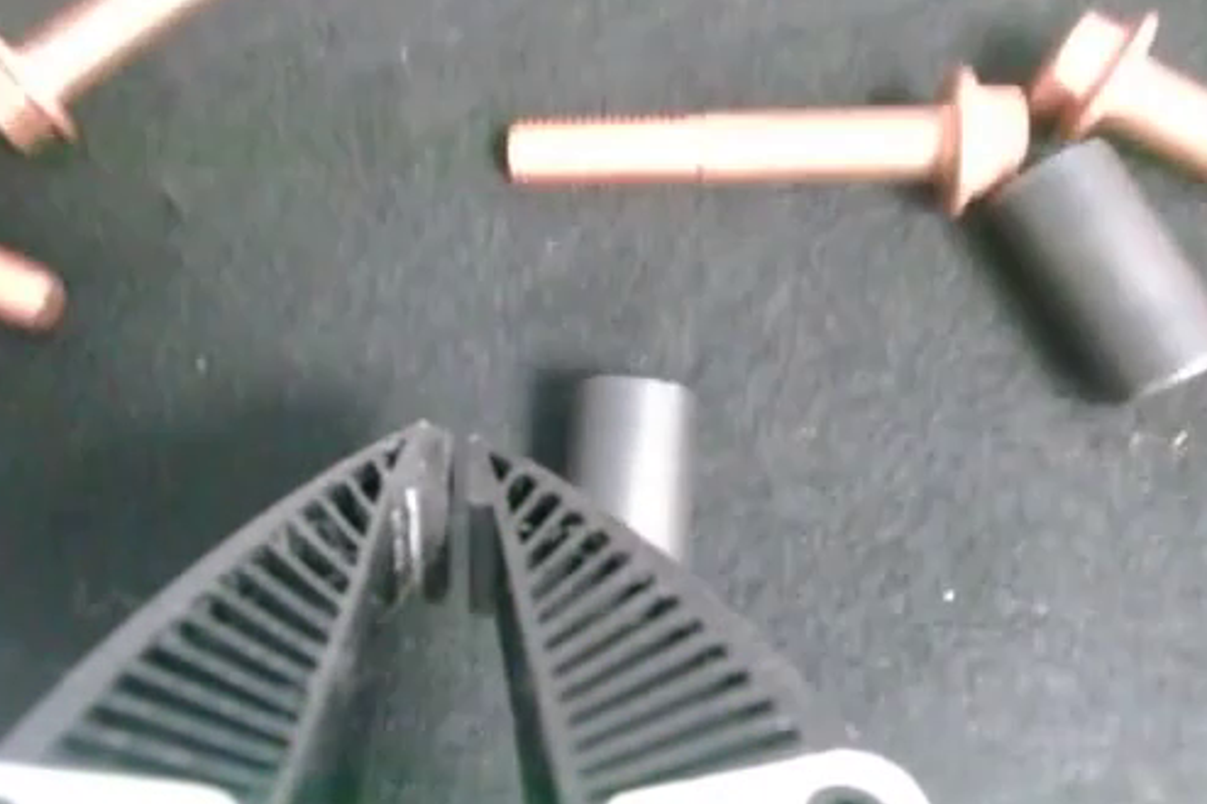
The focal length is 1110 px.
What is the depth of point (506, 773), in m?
0.156
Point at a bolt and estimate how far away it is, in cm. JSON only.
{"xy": [751, 147], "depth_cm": 17.4}
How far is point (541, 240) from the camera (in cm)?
18.0
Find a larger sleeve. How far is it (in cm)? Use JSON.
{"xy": [1105, 265], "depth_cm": 15.7}
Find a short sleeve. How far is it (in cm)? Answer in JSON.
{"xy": [634, 460], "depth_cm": 15.1}
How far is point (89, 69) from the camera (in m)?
0.189
